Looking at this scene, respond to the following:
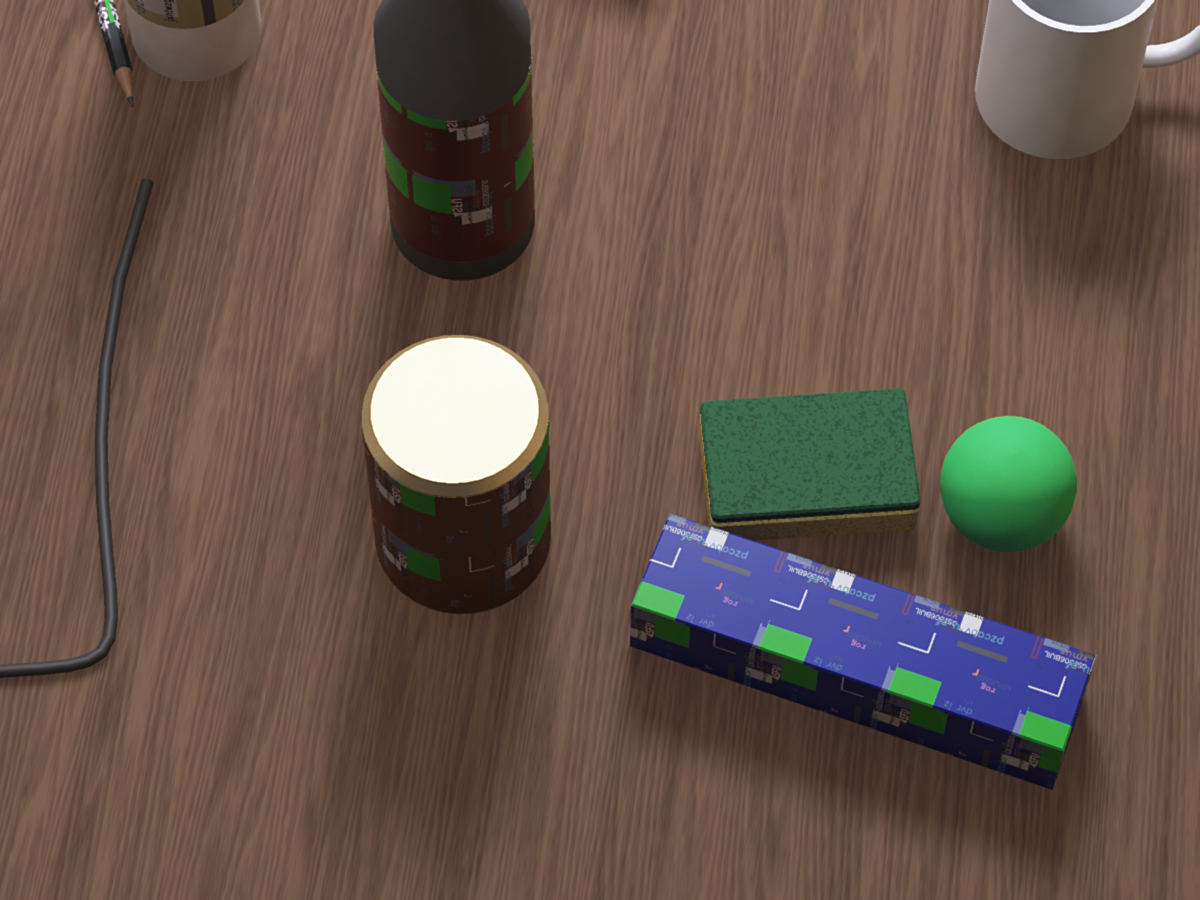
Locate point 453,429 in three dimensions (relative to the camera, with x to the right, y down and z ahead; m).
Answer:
(-0.058, -0.008, 1.371)

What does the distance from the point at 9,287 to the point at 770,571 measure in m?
0.37

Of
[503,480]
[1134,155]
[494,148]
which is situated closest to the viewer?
[503,480]

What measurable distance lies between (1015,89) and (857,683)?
0.981ft

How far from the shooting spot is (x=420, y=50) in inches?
55.21

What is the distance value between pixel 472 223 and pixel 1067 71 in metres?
0.27

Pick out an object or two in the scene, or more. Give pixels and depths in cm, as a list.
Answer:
- sponge [809,464]: 146.1 cm
- box [860,650]: 140.3 cm

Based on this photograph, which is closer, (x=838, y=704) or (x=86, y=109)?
(x=838, y=704)

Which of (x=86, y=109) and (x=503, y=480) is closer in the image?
(x=503, y=480)

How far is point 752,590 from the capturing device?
1416 mm

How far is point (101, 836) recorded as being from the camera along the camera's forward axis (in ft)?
4.61

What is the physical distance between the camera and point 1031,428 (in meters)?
1.44

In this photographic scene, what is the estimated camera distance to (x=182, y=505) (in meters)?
1.48

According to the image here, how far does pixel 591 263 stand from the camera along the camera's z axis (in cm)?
154.0

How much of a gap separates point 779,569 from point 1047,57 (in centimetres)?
26.3

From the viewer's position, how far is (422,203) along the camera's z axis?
148.8 centimetres

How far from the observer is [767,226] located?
1.55m

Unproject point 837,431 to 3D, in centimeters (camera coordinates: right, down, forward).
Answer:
(10.0, -0.8, 146.9)
